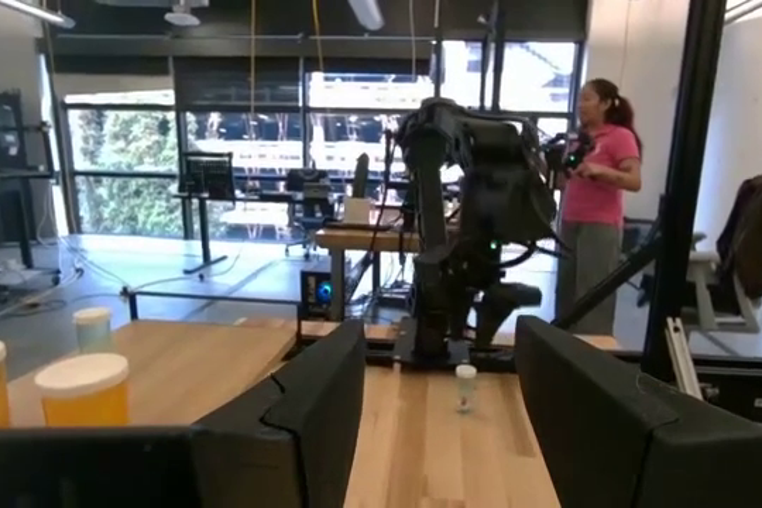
Sideways and up-down adjustment to point the claw at the white cap at (x=83, y=374)? Give it in inches. Round it. Answer: Left by 7 inches / down by 4 inches.
How far does the hand need to go straight ahead to be even with the white cap at (x=83, y=374)? Give it in inches. Round it. Answer: About 5 inches.
